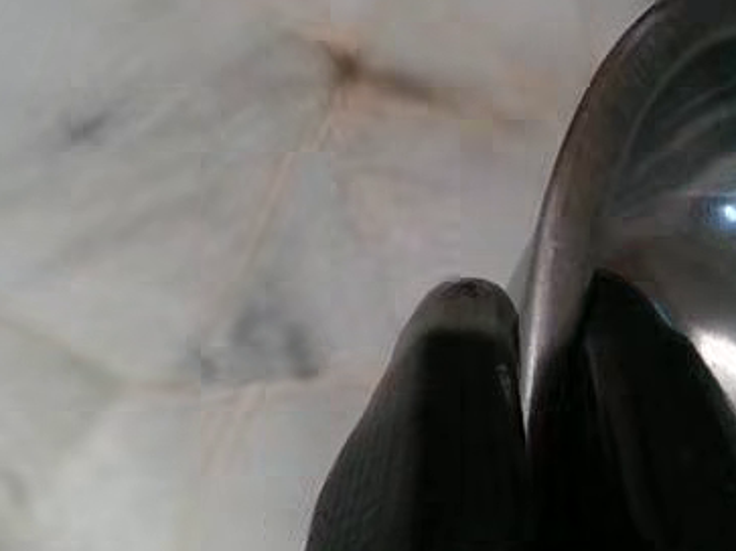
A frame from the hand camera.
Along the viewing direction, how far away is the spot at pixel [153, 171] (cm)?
around 69.5 cm
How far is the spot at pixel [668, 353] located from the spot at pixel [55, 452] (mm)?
around 660 mm
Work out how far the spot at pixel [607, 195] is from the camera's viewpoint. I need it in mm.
around 87 mm
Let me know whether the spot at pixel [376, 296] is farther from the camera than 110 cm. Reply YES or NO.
NO
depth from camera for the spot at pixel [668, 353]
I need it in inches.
around 2.8 in
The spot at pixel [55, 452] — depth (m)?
around 0.663 m
